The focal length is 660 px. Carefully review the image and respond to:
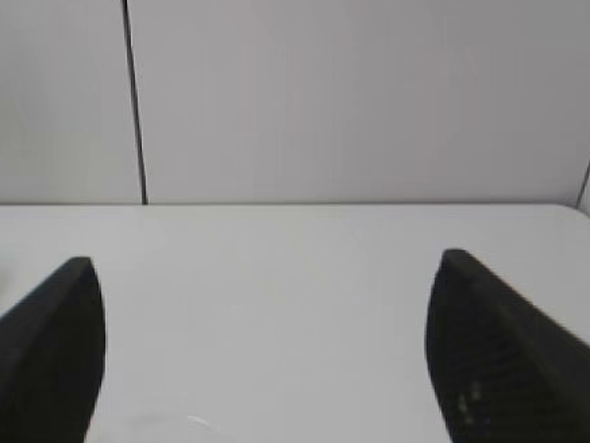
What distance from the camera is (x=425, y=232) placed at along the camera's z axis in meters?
0.55

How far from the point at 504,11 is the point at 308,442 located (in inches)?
13.46

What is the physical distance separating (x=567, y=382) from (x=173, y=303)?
0.41 metres

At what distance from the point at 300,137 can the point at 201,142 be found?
83 mm

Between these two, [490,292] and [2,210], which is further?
[2,210]

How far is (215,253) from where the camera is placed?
0.52m

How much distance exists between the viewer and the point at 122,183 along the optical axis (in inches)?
22.31

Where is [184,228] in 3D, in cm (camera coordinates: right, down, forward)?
(-9.1, 0.6, 54.1)

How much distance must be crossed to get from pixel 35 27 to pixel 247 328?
0.27 m

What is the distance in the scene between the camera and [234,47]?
50.4 centimetres

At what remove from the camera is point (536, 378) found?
0.09m

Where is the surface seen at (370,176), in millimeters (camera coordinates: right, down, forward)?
(66, -40, 581)

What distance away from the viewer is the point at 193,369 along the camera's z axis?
428mm

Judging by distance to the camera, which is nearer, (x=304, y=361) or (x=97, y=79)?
(x=304, y=361)

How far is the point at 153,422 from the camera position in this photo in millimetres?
396

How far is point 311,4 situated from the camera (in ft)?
1.60

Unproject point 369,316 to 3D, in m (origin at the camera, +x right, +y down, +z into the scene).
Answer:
(0.052, 0.066, 0.471)

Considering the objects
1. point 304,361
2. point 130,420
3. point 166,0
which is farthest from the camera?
point 166,0

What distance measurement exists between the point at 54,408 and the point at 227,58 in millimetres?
441

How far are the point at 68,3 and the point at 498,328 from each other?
46.1cm

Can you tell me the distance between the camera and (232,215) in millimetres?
558

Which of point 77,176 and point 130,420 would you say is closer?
point 130,420

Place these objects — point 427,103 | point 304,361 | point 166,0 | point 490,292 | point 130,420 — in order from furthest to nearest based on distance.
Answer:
point 427,103
point 166,0
point 304,361
point 130,420
point 490,292
